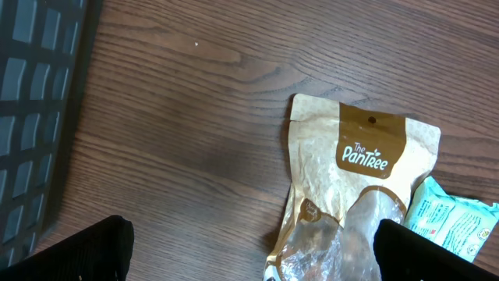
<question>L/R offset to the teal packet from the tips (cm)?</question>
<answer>19 to the right</answer>
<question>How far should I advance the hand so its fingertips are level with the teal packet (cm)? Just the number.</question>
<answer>11</answer>
